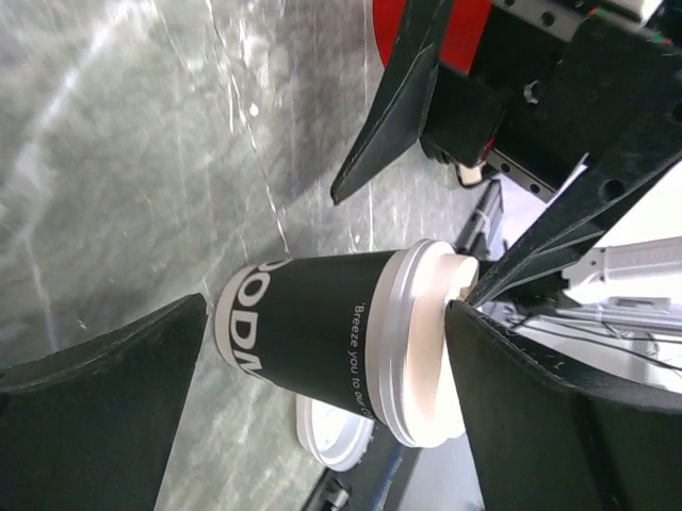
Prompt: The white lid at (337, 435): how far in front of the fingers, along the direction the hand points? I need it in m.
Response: 0.013 metres

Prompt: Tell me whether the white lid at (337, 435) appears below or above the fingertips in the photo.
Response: below

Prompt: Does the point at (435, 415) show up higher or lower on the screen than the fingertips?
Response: lower

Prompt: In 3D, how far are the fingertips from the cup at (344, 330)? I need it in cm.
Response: 2.1 centimetres

